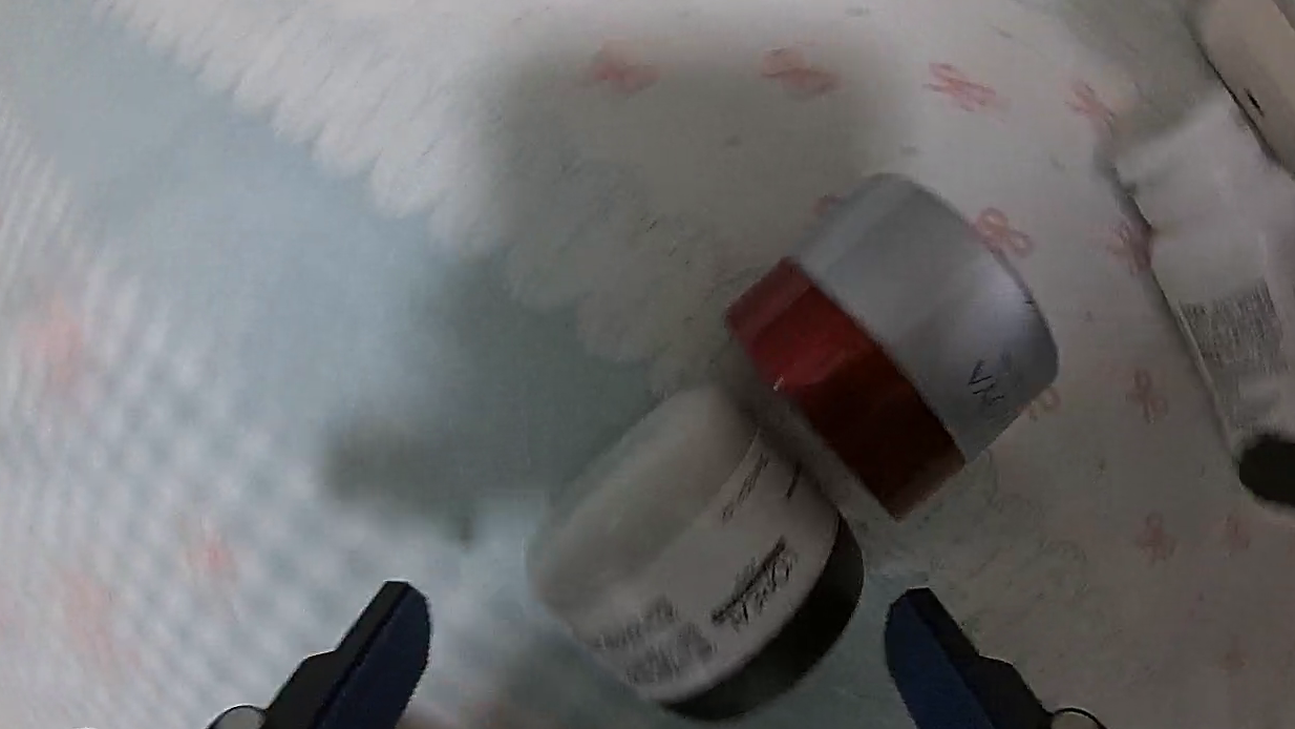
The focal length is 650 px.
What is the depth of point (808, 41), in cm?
12.6
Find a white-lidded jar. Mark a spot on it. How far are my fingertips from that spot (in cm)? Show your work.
Where the fingertips would meet: pixel (657, 599), depth ≈ 13.1 cm
White-lidded jar: pixel (703, 571), depth ≈ 10.4 cm
Forward = object depth - fingertip depth = 10.4 - 13.1 = -2.7 cm
Right of the fingertips ≈ 0.8 cm
Down from the fingertips ≈ -1.2 cm
Straight-line distance = √(forward² + right² + down²) = √((-2.7)² + 0.8² + (-1.2)²) = 3.1 cm
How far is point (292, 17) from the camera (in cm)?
13.2
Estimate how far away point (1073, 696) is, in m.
0.139
